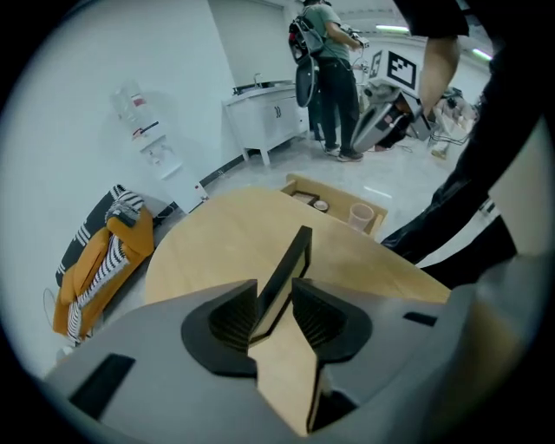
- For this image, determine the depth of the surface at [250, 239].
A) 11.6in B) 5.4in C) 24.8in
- A) 11.6in
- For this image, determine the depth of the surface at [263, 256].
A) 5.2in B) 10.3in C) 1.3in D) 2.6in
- B) 10.3in
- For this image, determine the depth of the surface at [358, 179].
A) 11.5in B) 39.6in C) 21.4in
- B) 39.6in
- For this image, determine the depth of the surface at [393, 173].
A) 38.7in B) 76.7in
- A) 38.7in
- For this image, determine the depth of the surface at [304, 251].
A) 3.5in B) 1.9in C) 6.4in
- C) 6.4in
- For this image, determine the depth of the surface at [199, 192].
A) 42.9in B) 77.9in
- A) 42.9in
